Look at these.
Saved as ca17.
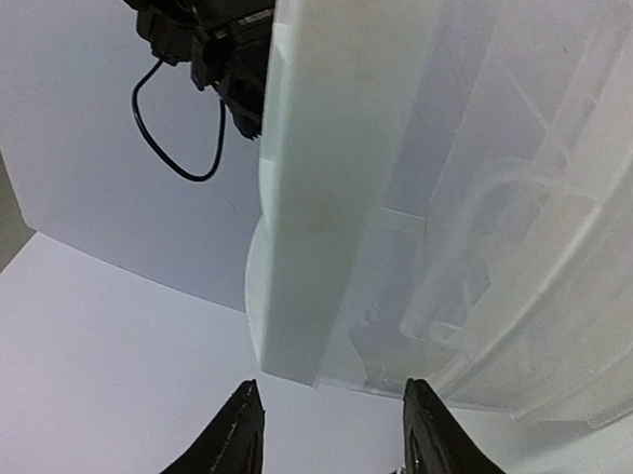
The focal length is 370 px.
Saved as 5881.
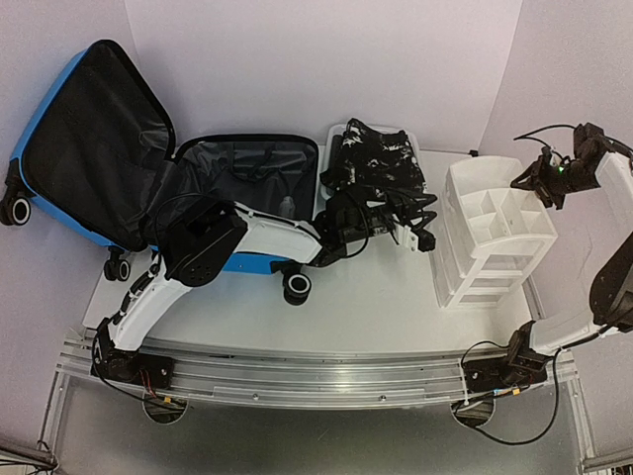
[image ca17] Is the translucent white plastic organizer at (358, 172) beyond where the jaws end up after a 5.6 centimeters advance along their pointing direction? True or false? false
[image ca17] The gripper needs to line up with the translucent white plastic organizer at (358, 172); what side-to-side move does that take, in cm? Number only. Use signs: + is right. +0.6
